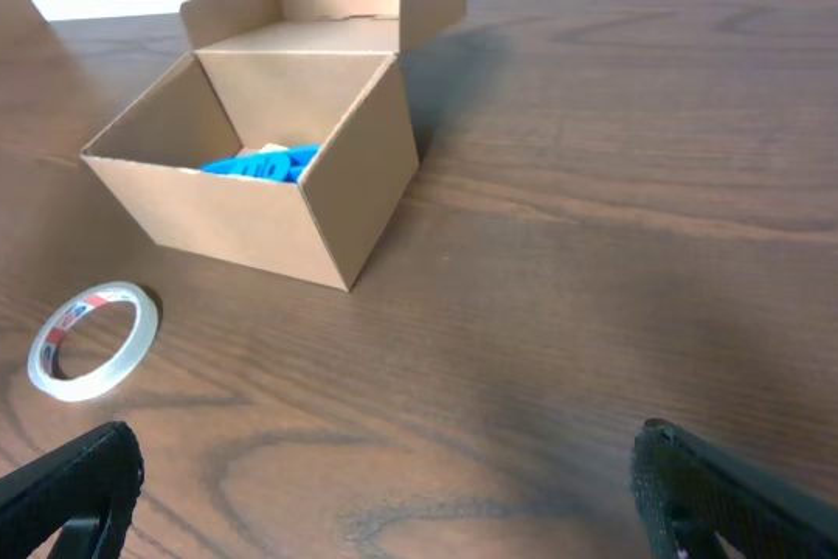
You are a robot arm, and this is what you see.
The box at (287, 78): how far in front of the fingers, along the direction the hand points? The box at (287, 78): 14.0 in.
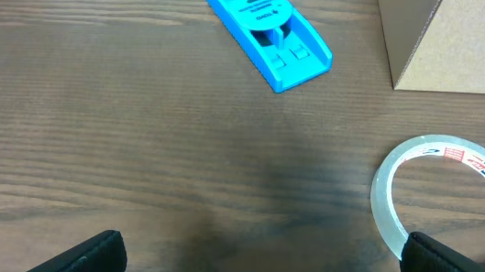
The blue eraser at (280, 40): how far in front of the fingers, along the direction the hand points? The blue eraser at (280, 40): 7.2 in.
